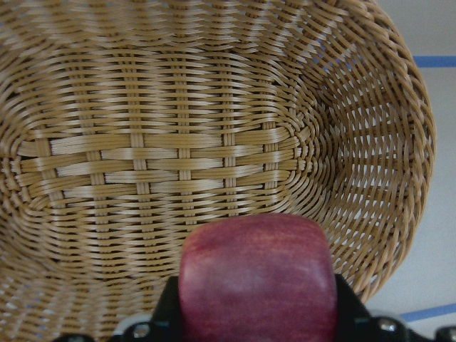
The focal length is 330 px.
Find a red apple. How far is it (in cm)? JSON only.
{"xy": [257, 281], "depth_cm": 11.9}
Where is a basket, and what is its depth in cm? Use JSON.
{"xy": [157, 119], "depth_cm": 24.1}
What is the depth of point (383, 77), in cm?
22.8
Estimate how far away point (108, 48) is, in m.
0.23
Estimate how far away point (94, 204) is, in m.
0.24
